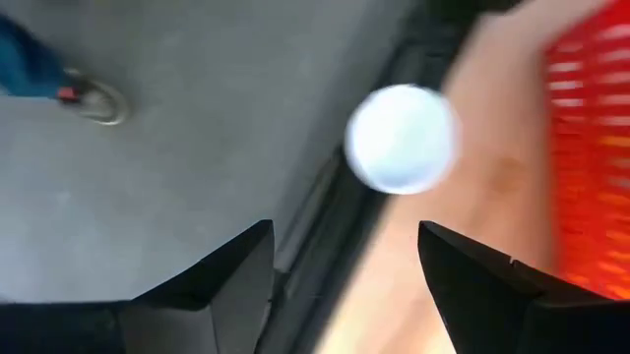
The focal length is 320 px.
In which lateral direction, left or right, does the stray cap located at (x=404, y=138) sit relative to the gripper? Tell me briefly.
=> Looks like right.
Would the jaws have to travel up or down in the wrist-cam image to be aimed directly at the stray cap located at (x=404, y=138)? Tell me briefly.
=> Should be up.
Along the approach vector, what's the offset from the TCP to the stray cap located at (x=404, y=138)? Tell me briefly.
=> I'd say 3.2 centimeters.
